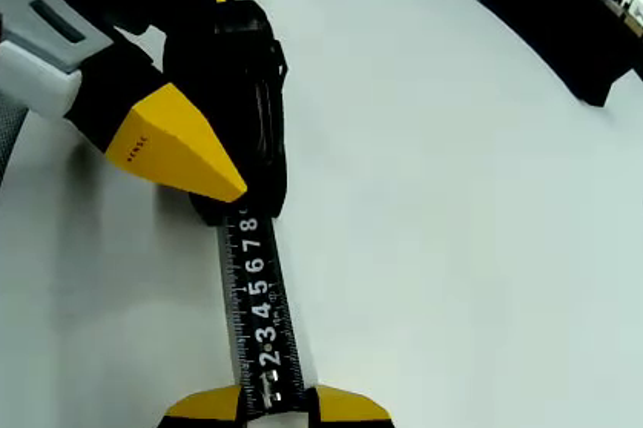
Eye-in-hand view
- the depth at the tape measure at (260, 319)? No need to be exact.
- Around 5 inches
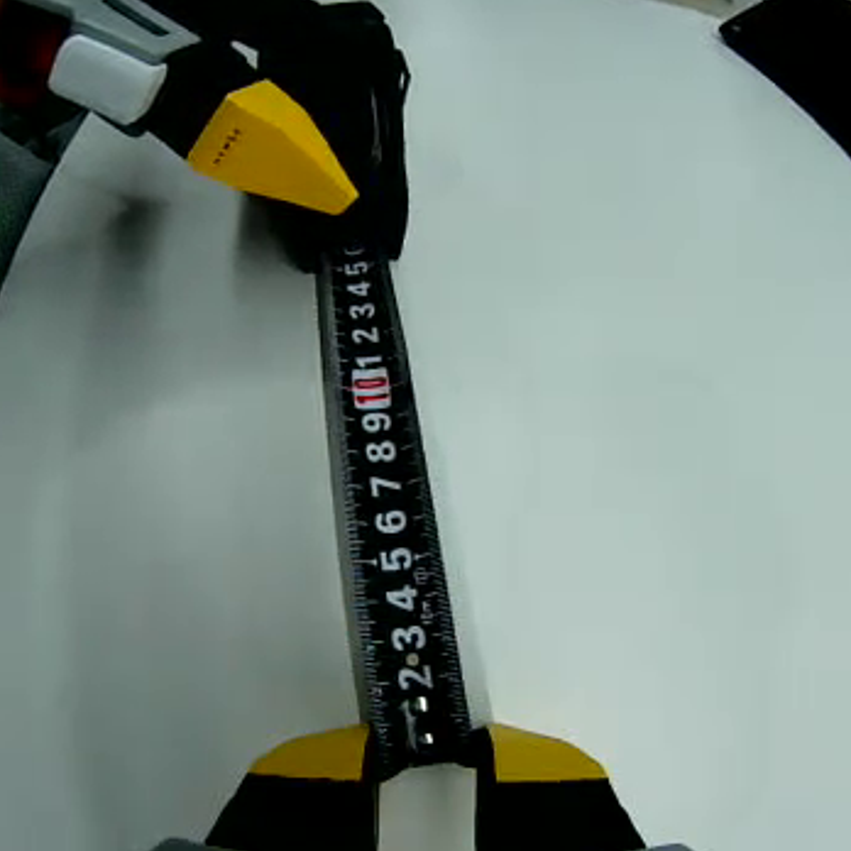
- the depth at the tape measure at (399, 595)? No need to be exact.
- Around 5 inches
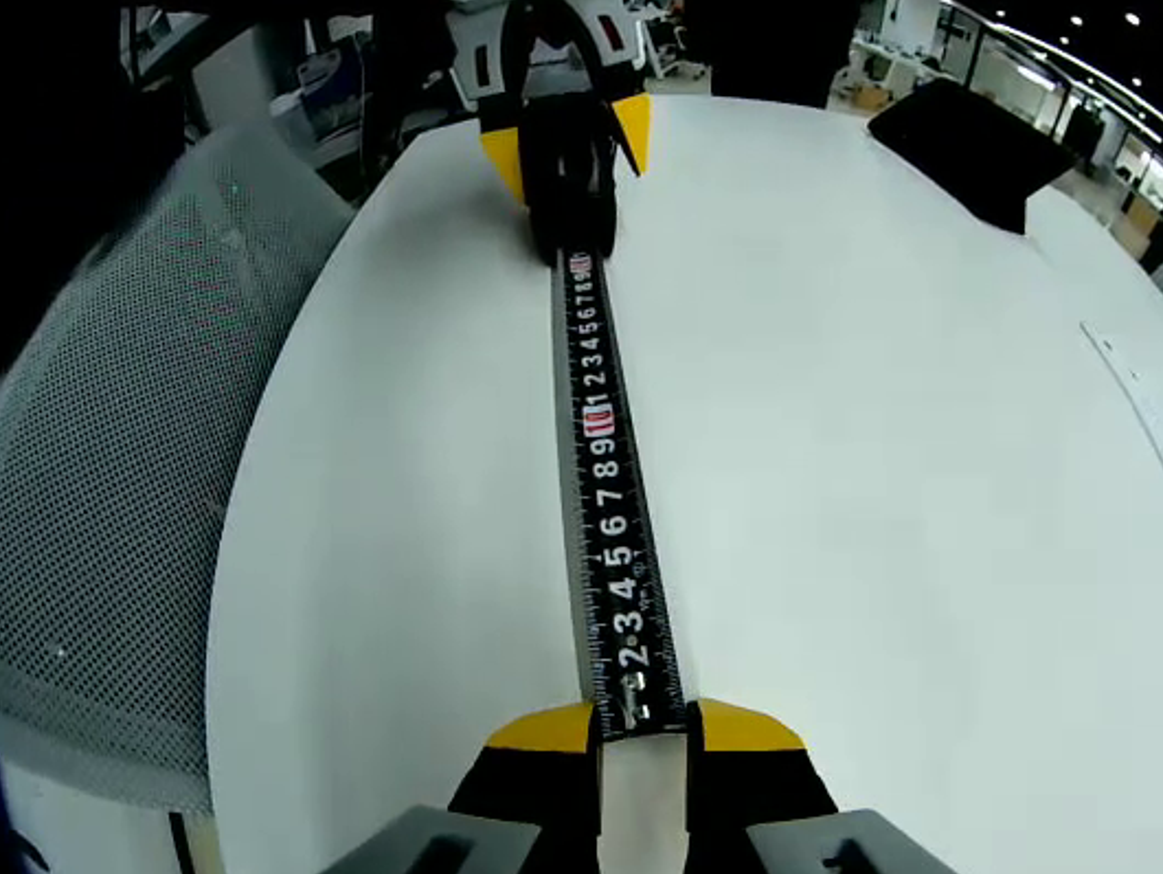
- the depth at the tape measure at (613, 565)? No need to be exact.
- Around 5 inches
